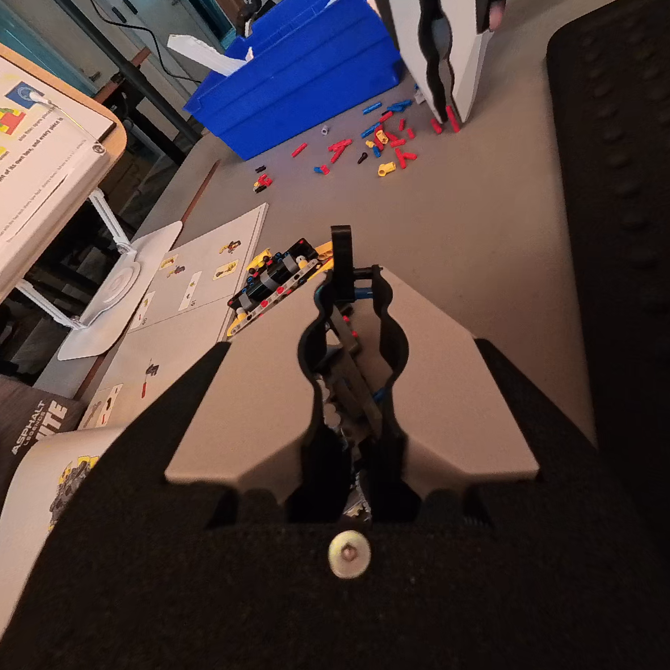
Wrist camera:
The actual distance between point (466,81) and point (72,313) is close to 2062 mm.
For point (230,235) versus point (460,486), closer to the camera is point (460,486).
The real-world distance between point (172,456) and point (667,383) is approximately 156 mm.
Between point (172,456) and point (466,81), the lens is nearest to point (172,456).
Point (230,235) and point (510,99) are 320 mm apart.
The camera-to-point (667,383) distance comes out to 122 mm.
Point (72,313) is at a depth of 1809 mm.
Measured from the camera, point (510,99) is 267 mm away.
